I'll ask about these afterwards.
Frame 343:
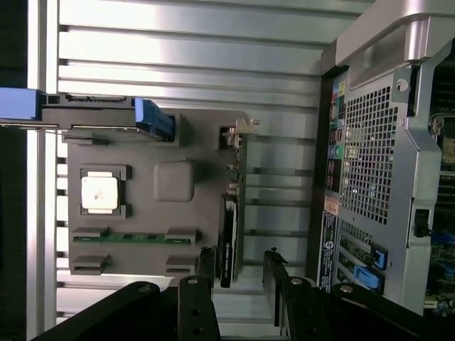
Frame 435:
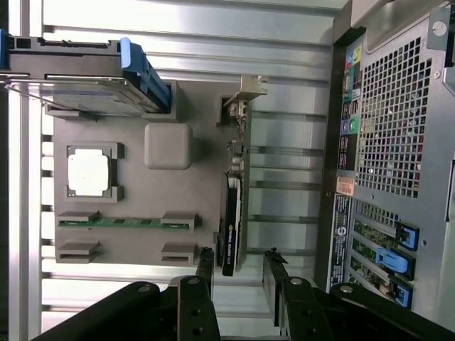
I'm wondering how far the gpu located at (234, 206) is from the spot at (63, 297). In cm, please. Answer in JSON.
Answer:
{"answer_cm": 24.7}
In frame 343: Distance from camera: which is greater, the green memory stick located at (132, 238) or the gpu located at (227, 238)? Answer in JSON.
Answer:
{"answer": "green memory stick"}
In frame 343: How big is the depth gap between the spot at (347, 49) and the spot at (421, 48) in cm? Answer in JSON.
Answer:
{"answer_cm": 8.1}
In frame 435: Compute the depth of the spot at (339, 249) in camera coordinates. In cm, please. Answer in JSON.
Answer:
{"answer_cm": 31.5}
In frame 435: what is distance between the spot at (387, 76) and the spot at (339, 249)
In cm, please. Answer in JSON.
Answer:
{"answer_cm": 18.7}
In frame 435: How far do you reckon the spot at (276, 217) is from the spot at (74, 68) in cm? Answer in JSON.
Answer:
{"answer_cm": 25.0}
